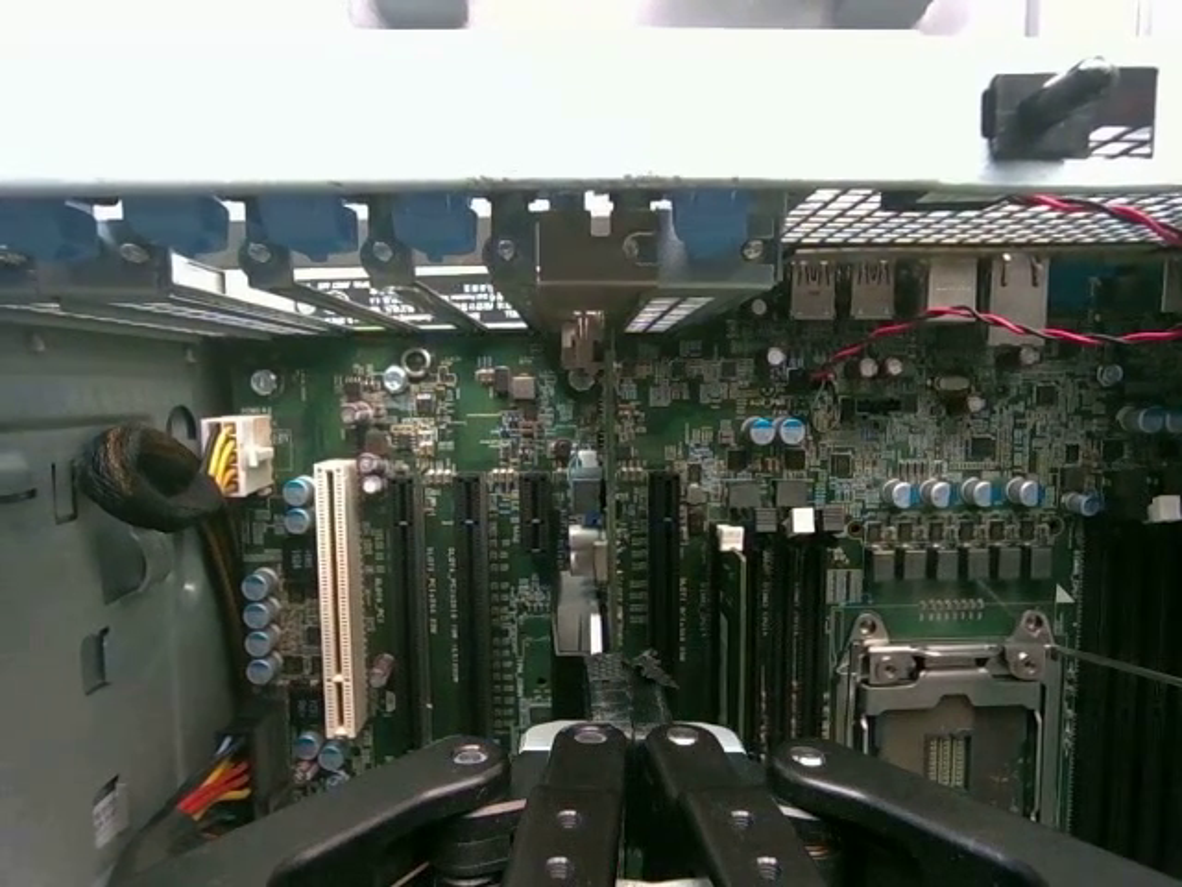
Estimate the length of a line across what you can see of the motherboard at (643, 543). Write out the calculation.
Actual size ≈ 27.4 cm
Opposite edges: (241, 526), (1082, 562)
Apparent size = √((1082 - 241)² + (562 - 526)²) = 842 px
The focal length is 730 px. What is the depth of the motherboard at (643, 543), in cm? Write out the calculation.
Distance = focal length × actual size / apparent size = 730 × 27.4 / 842 = 23.8 cm
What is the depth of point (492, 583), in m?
0.235
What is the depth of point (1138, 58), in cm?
8.0
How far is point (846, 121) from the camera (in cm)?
7.9
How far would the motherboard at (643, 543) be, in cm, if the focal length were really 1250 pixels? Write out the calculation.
Distance = focal length × actual size / apparent size = 1250 × 27.4 / 842 = 40.7 cm
